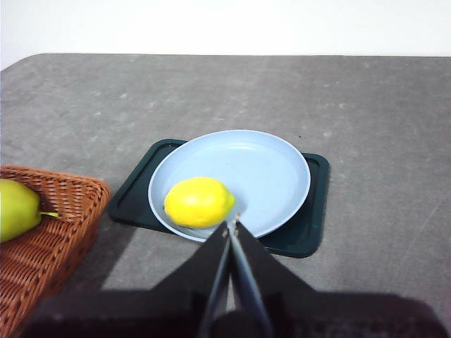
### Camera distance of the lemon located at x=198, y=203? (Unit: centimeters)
33.6 cm

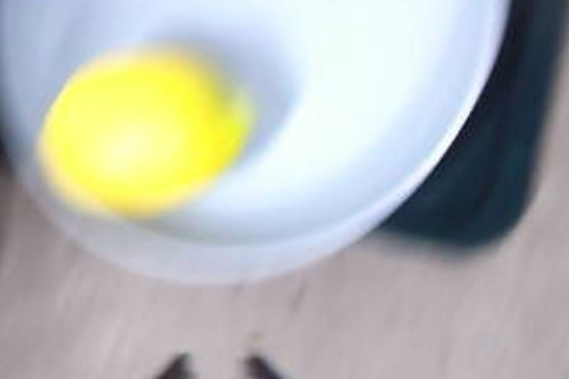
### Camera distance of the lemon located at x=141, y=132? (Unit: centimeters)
28.9 cm

